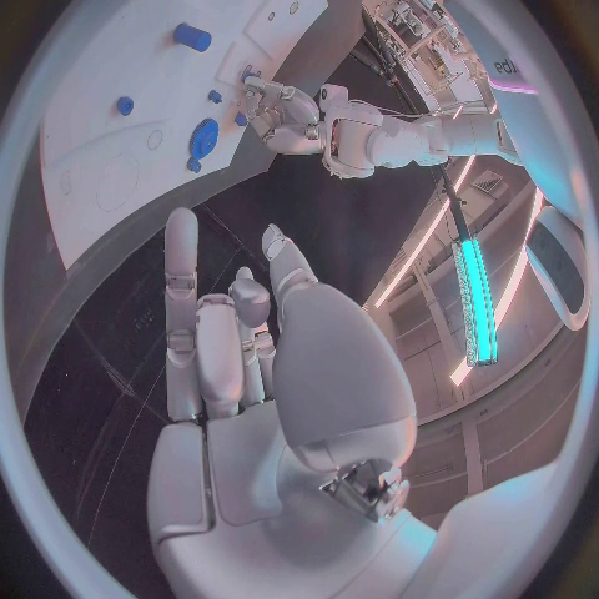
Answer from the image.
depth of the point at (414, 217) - 112.8 centimeters
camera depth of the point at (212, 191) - 39.5 centimeters
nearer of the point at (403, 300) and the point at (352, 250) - the point at (352, 250)
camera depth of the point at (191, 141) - 19.3 centimeters
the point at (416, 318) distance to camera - 239.1 centimeters
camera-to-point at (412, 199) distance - 106.8 centimeters
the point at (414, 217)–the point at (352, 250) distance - 63.0 centimeters
